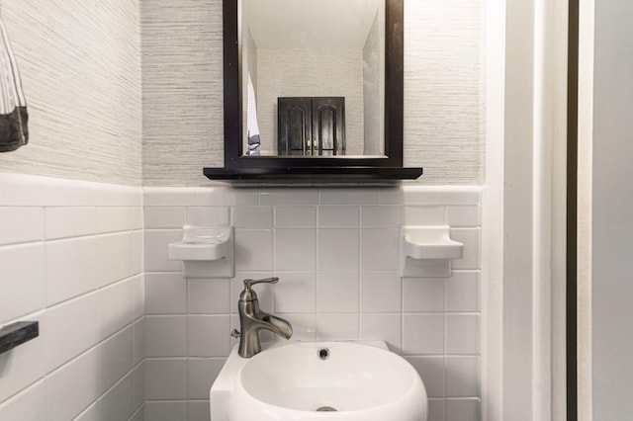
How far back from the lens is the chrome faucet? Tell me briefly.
The chrome faucet appears at a camera distance of 35.2 inches.
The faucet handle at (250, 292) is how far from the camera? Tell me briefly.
The faucet handle at (250, 292) has a depth from the camera of 35.8 inches.
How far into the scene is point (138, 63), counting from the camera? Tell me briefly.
The estimated depth of point (138, 63) from the camera is 37.6 inches.
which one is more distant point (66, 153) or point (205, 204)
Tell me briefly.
Comparing point (205, 204) and point (66, 153), the more distant object is point (205, 204).
